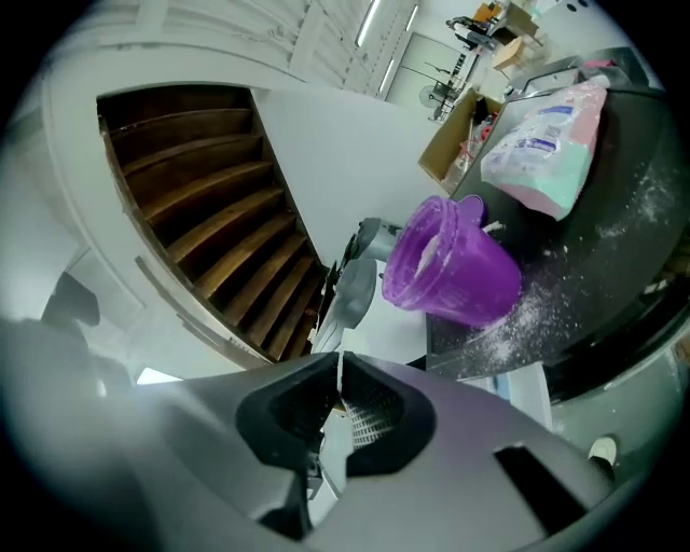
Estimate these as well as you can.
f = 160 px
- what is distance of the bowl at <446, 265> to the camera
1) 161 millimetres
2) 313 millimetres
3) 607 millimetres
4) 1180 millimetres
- 1
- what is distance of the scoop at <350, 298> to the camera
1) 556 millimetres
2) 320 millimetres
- 1
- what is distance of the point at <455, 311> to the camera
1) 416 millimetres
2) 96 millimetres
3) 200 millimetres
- 3
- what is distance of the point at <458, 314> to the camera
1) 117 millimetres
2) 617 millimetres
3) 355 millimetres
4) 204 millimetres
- 4
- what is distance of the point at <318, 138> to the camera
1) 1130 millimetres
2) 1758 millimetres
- 1
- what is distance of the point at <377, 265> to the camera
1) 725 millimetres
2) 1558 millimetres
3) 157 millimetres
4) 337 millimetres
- 1
